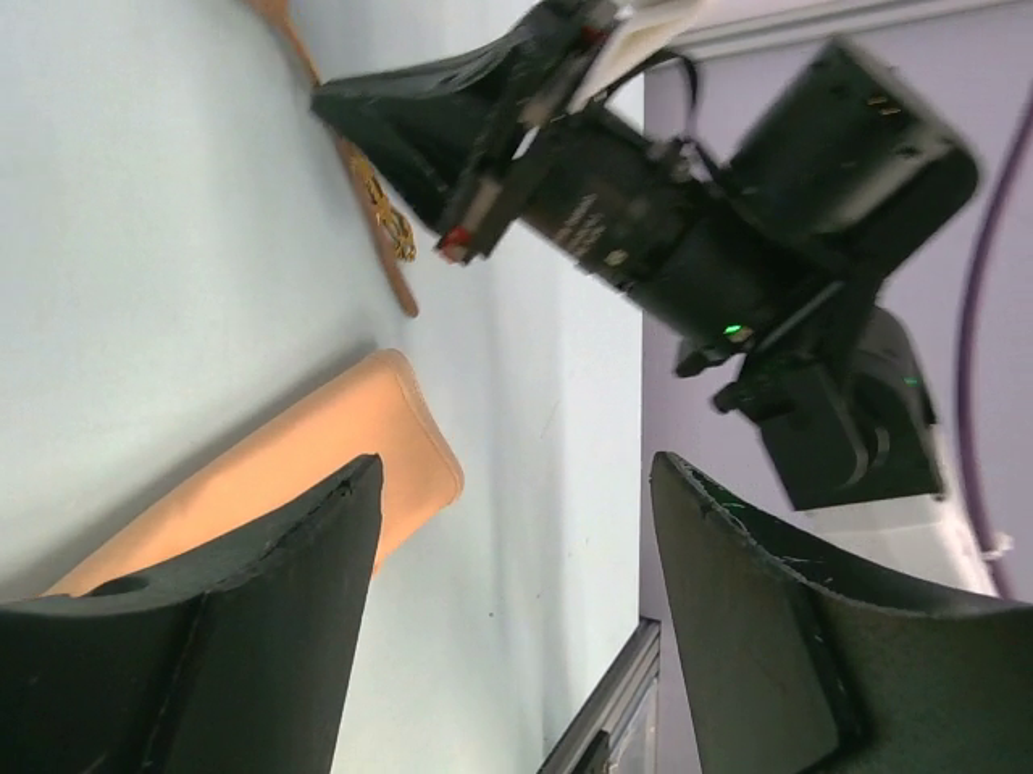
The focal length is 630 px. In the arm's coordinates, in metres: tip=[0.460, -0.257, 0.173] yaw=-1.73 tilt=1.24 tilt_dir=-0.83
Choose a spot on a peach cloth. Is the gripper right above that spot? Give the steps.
Peach cloth: at (372, 411)
Spot straight below the gripper: (134, 435)
Offset right in the picture ≈ 0.105 m
Offset up in the picture ≈ 0.002 m
Picture right, in the arm's axes = (cos(yaw), sin(yaw)) = (cos(-1.73), sin(-1.73)) = (-0.159, -0.987)
Picture up, in the arm's axes = (-sin(yaw), cos(yaw)) = (0.987, -0.159)
Move = offset right × picture right + offset up × picture up = 0.105 × (-0.159, -0.987) + 0.002 × (0.987, -0.159) = (-0.015, -0.104) m
New position = tip + move = (0.460, -0.257) + (-0.015, -0.104) = (0.445, -0.361) m
Length of the move = √((-0.015)² + (-0.104)²) = 0.105 m
Lined up (within 0.02 m)? 0.105 ≥ 0.02, so no
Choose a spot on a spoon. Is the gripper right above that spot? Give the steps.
Spoon: at (389, 226)
Spot straight below the gripper: (134, 435)
Offset right in the picture ≈ 0.135 m
Offset up in the picture ≈ 0.099 m
Picture right, in the arm's axes = (cos(yaw), sin(yaw)) = (cos(-1.73), sin(-1.73)) = (-0.159, -0.987)
Picture up, in the arm's axes = (-sin(yaw), cos(yaw)) = (0.987, -0.159)
Move = offset right × picture right + offset up × picture up = 0.135 × (-0.159, -0.987) + 0.099 × (0.987, -0.159) = (0.076, -0.149) m
New position = tip + move = (0.460, -0.257) + (0.076, -0.149) = (0.536, -0.406) m
Length of the move = √(0.076² + (-0.149)²) = 0.167 m
Lined up (within 0.02 m)? 0.167 ≥ 0.02, so no
